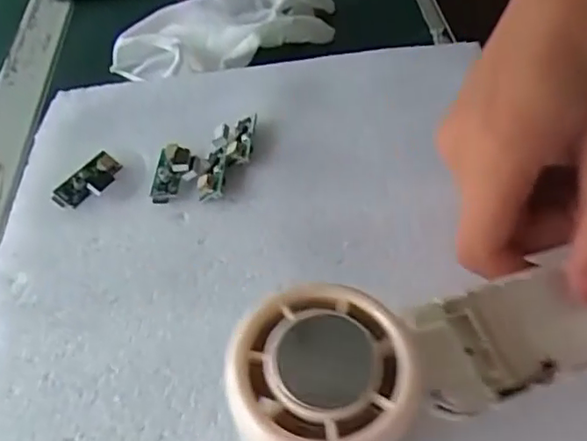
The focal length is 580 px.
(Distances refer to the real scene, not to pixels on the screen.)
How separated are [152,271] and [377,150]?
0.433ft

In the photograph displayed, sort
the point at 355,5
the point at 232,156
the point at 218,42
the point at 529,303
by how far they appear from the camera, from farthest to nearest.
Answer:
the point at 355,5 → the point at 218,42 → the point at 232,156 → the point at 529,303

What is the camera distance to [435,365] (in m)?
0.19

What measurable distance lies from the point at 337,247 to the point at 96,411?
0.396ft

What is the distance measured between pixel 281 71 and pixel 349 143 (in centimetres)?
8.6

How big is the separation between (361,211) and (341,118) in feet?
0.24

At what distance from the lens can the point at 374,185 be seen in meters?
0.29

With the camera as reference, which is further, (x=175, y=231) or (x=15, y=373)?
(x=175, y=231)

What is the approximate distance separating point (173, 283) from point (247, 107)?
0.13 m

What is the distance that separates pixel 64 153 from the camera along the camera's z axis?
0.34m

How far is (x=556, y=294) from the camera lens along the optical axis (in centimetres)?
21.9

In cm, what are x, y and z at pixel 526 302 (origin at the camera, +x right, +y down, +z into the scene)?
(8.7, 3.1, 21.6)

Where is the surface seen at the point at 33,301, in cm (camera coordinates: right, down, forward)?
(-11.6, 3.6, 26.2)

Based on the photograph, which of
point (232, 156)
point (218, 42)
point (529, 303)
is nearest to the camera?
point (529, 303)

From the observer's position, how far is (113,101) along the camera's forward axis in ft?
1.23

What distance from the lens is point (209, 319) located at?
0.24 metres

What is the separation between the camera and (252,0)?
1.418 ft

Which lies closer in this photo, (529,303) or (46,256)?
(529,303)

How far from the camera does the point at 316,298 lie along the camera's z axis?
182 mm

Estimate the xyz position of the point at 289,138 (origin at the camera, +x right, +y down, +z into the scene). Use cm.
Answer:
(-0.2, -4.5, 32.2)

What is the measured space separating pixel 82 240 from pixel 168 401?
0.340 feet

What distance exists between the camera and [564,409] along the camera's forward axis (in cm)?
20.7

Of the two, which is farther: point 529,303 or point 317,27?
point 317,27
